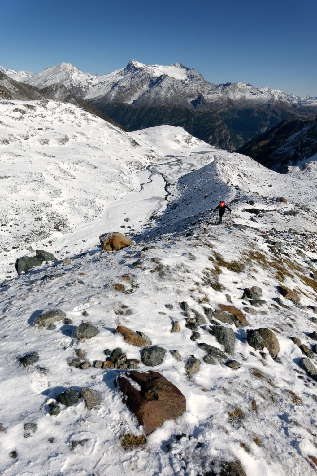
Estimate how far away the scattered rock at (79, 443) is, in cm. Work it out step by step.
Edge pixels: (71, 446), (88, 438)
Real size: about 36.0 cm
Size in pixels = sqrt((88 - 71)^2 + (446 - 438)^2) = 19 px
Focal length: about 230 px
Distance from the camera = focal length * real size / size in pixels = 230 * 36.0 / 19 = 435.8 cm
